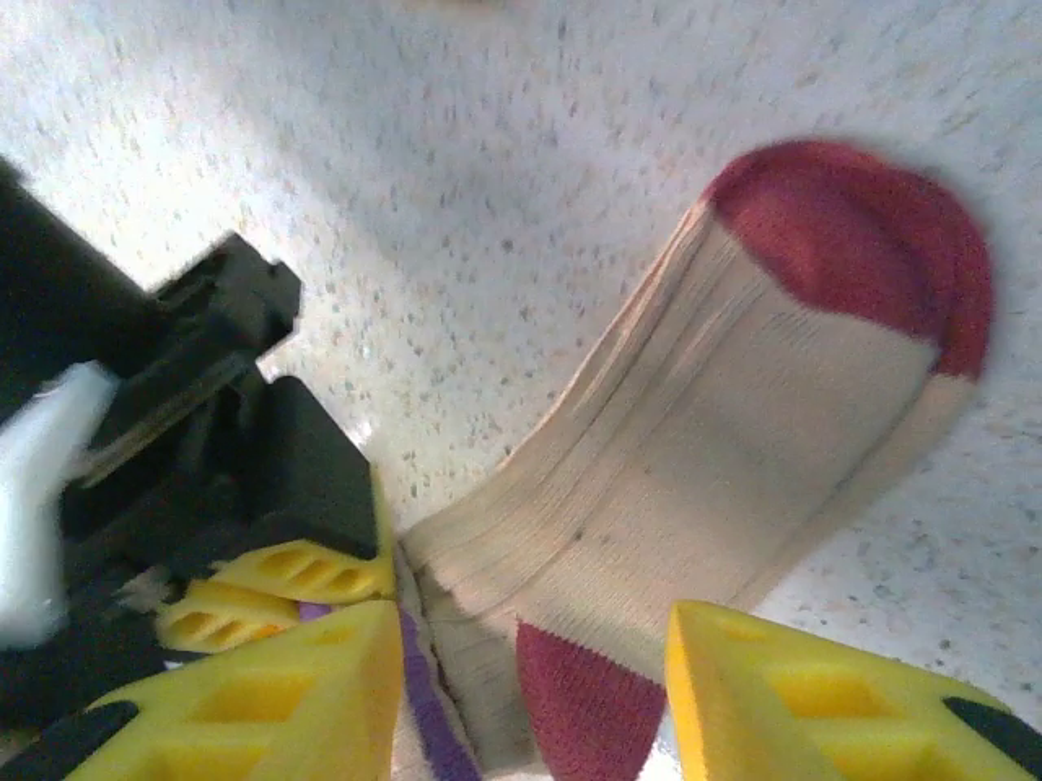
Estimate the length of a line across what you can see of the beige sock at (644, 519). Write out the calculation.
Real size ~ 19.5 cm
Edge pixels: (468, 721), (937, 184)
Apparent size = sqrt((937 - 468)**2 + (721 - 184)**2) = 713 px
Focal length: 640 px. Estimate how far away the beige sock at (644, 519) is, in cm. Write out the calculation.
Depth = focal length * real size / apparent size = 640 * 19.5 / 713 = 17.5 cm
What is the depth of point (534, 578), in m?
0.185
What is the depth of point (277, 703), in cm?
7.2
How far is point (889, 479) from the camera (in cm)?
16.3
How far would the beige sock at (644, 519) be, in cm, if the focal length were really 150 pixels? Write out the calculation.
Depth = focal length * real size / apparent size = 150 * 19.5 / 713 = 4.1 cm
